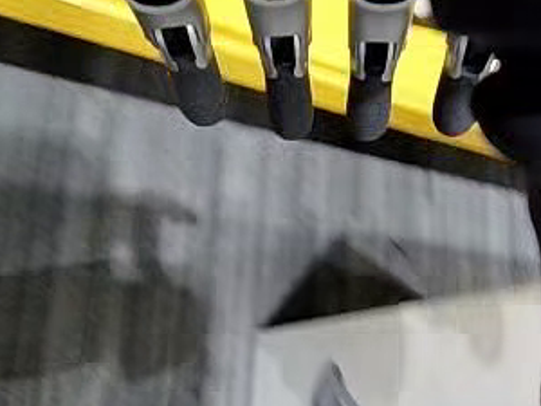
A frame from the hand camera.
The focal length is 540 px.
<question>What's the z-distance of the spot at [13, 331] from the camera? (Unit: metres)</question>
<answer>It's about 0.557m away.</answer>
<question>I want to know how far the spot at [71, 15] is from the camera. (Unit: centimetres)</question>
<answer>Approximately 44.9cm.</answer>
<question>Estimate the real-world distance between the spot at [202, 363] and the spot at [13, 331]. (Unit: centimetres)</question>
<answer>Close to 18.2cm.</answer>
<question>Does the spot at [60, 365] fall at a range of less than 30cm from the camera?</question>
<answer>no</answer>
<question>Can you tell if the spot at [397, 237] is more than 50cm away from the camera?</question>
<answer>yes</answer>
